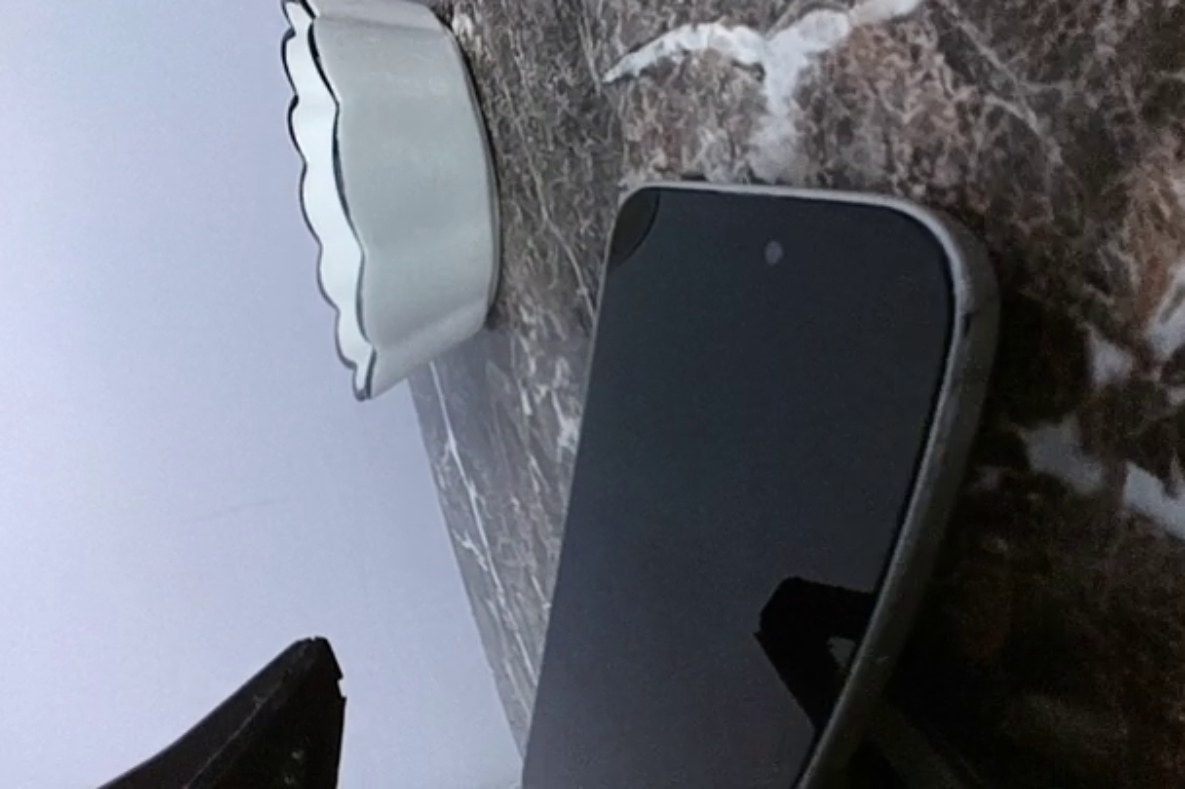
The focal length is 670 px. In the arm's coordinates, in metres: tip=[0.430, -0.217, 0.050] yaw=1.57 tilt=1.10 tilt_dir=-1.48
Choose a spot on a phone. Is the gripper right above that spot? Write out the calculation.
Phone: pixel (794, 341)
Spot straight below the gripper: (639, 653)
Gap right in the picture ≈ 0.005 m
Gap up in the picture ≈ 0.055 m
Picture right, in the arm's axes = (cos(yaw), sin(yaw)) = (cos(1.57), sin(1.57)) = (0.001, 1.000)
Picture up, in the arm's axes = (-sin(yaw), cos(yaw)) = (-1.000, 0.001)
Move = gap right × picture right + gap up × picture up = 0.005 × (0.001, 1.000) + 0.055 × (-1.000, 0.001) = (-0.055, 0.005) m
Goal = tip + move = (0.430, -0.217) + (-0.055, 0.005) = (0.375, -0.212) m
Length of the move = √((-0.055)² + 0.005²) = 0.055 m
Lined up (within 0.02 m)? 0.055 ≥ 0.02, so no
